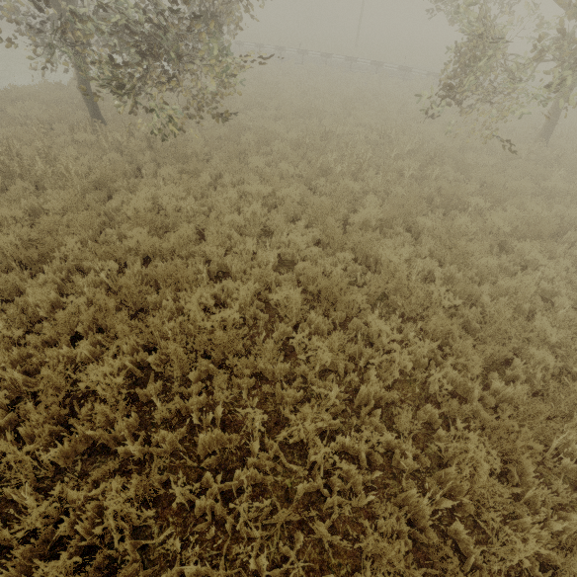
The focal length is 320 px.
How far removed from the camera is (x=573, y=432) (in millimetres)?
3753

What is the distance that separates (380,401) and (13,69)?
97.9ft

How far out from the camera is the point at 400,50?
113 feet

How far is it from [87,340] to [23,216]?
4.55 metres

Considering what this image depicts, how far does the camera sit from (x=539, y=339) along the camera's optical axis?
5.19m

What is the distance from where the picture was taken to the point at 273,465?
357cm

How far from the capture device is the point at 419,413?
13.3 ft

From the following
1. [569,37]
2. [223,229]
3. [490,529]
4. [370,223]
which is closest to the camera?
[490,529]

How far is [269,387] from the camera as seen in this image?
438cm

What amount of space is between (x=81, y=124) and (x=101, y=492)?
12.2m

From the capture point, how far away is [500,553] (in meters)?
3.04

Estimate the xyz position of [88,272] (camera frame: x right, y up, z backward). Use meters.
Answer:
(-3.73, 0.30, -5.86)

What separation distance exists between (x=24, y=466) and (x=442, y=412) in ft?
16.3

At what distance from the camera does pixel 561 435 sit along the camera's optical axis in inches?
146

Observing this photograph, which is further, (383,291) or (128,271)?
(383,291)

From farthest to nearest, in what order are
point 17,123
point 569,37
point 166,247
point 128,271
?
point 17,123
point 569,37
point 166,247
point 128,271

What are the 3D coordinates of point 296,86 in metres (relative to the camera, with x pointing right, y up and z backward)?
(0.45, 11.16, -17.88)

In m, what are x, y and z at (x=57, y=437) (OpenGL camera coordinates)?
(-2.77, -1.79, -3.71)

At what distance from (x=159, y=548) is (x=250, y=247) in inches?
179

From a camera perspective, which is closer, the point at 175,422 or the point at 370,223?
the point at 175,422

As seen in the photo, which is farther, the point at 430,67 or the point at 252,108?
the point at 430,67
